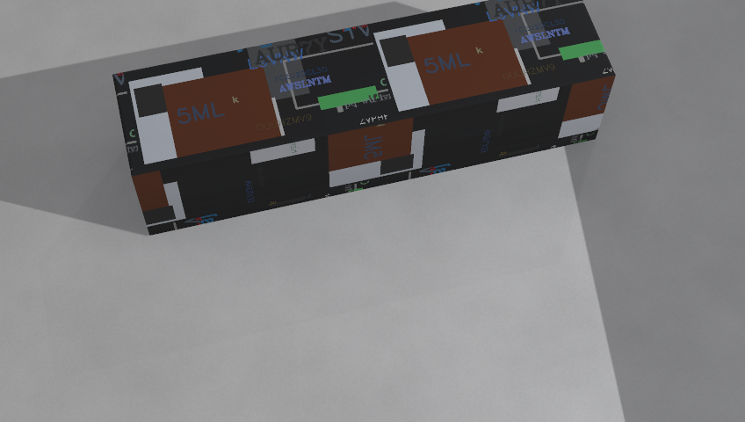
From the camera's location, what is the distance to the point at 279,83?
427 millimetres

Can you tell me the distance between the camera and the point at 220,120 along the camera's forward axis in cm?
41.9

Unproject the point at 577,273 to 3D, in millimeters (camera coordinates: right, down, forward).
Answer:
(75, 23, 440)

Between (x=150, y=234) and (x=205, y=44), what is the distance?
90 mm

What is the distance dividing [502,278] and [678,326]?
0.213ft

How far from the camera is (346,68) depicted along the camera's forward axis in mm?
431

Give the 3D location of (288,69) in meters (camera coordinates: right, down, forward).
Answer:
(-0.030, -0.051, 0.430)

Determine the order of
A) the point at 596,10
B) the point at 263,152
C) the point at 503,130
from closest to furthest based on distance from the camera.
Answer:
the point at 263,152 → the point at 503,130 → the point at 596,10

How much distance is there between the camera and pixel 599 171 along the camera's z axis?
462mm

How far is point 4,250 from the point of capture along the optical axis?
1.450ft

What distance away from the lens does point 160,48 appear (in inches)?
19.22

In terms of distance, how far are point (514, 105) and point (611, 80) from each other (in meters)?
0.037

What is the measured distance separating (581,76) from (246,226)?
134mm

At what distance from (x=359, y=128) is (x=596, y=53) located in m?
0.091

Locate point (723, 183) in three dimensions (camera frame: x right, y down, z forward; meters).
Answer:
(0.134, -0.011, 0.460)

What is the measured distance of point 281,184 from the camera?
0.437 meters

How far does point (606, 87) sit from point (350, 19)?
11.6cm

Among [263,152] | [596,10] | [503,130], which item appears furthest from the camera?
[596,10]

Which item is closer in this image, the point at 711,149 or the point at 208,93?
the point at 208,93

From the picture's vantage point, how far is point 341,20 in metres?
0.496

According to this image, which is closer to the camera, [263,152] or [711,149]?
[263,152]

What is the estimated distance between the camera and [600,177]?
46.1 centimetres

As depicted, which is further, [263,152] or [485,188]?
[485,188]
